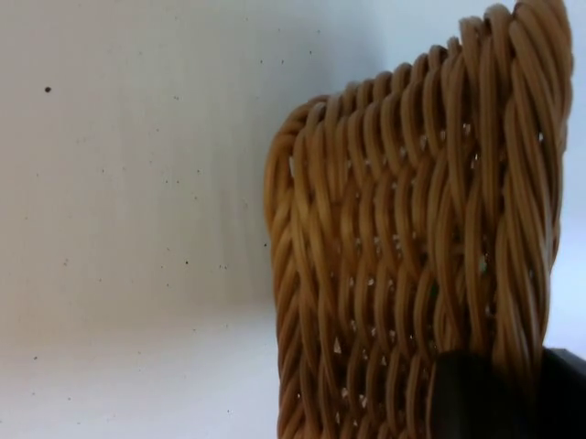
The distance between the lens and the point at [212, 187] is 29.8 cm.
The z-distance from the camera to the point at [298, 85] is 34.3 cm.
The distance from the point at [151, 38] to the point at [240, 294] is 14.0 cm.
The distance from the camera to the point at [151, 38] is 27.1 cm.
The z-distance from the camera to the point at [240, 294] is 31.5 cm.
